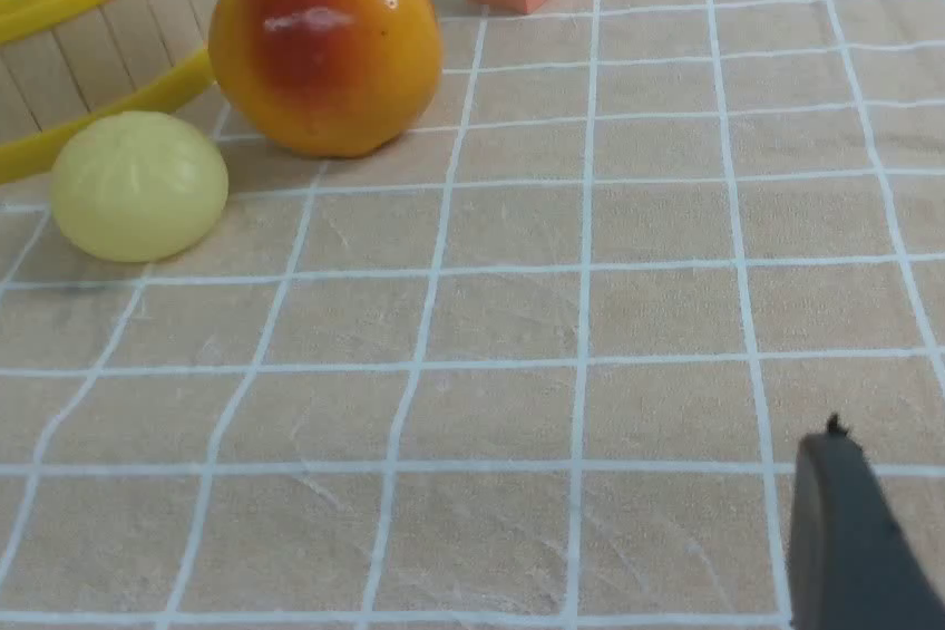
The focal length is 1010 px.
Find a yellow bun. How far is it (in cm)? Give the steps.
Position in the image: (138, 185)
Edges: (139, 112), (139, 262)
Span in the image = 262 - 112 = 150 px
Physical span: about 4.9 cm
Depth = focal length * physical span / span in the image = 1010 * 4.9 / 150 = 33.0 cm
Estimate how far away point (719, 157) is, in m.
0.35
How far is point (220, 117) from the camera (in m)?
0.39
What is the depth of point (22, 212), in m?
0.36
